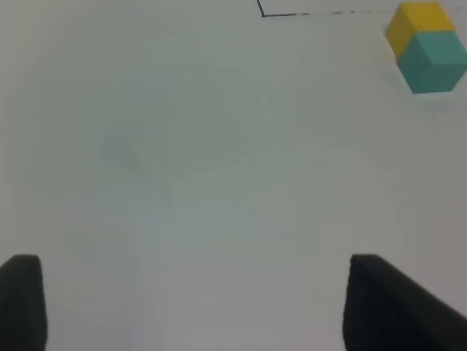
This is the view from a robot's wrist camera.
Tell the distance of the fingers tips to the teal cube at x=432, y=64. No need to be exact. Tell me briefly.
Roughly 400 mm.
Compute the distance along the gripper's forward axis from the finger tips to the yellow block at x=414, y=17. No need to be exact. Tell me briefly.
About 389 mm.
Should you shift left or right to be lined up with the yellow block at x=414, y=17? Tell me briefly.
Looks like right.
